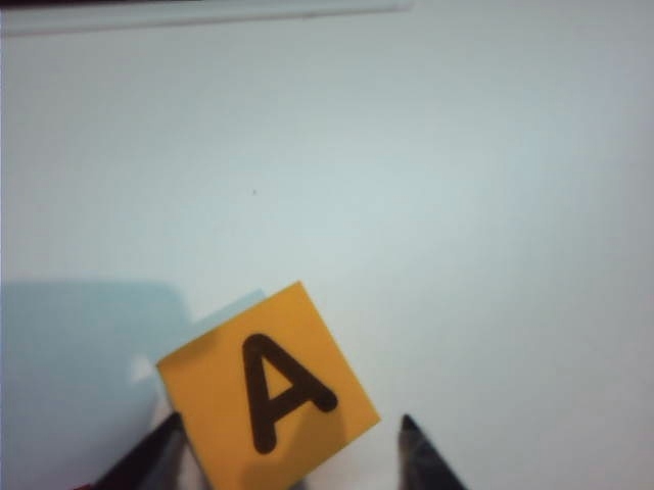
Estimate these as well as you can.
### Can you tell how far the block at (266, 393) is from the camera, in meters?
0.130 metres

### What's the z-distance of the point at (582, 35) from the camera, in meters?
0.292 metres

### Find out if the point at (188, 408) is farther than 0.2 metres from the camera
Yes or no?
no

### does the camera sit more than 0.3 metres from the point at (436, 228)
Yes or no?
no

